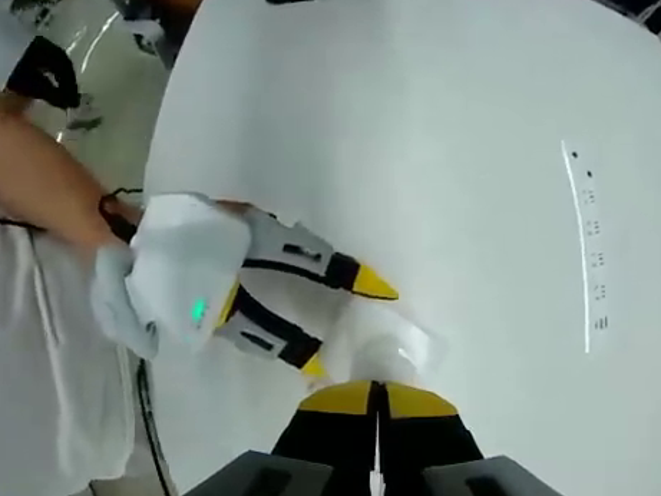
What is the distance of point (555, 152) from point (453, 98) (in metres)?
0.156

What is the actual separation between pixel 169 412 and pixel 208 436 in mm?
61

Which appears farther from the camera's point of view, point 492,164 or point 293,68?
point 293,68

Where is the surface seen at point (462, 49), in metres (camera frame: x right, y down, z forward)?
(0.181, -0.288, 0.338)

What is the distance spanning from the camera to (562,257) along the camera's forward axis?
11.29 inches

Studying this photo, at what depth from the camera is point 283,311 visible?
1.036 feet

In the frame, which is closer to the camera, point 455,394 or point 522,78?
point 455,394

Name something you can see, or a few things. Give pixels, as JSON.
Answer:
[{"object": "bottle", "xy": [395, 349]}]

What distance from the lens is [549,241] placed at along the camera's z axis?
0.292 metres

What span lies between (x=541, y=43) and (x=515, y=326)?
459 mm

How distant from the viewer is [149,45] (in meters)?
0.609

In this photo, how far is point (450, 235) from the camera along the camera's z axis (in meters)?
0.307

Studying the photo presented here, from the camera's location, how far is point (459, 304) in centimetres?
29.6

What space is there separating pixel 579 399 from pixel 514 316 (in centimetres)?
17.1

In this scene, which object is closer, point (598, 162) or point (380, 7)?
point (598, 162)

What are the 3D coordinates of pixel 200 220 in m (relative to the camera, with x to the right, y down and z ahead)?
(-0.069, -0.014, 0.150)

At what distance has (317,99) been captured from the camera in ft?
1.138

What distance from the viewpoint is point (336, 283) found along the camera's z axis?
0.220 meters
